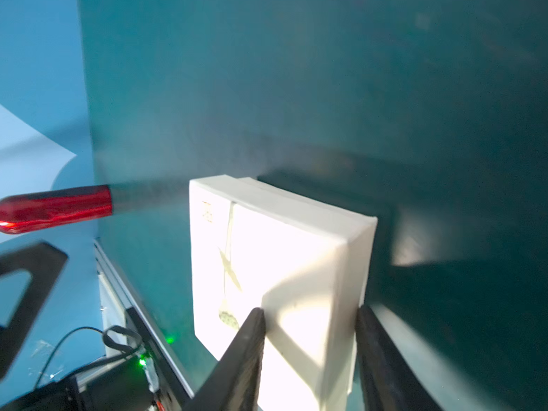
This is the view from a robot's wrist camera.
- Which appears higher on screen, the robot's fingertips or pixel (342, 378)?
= the robot's fingertips
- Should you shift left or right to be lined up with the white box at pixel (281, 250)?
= left
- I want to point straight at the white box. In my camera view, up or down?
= up
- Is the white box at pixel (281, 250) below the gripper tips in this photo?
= no
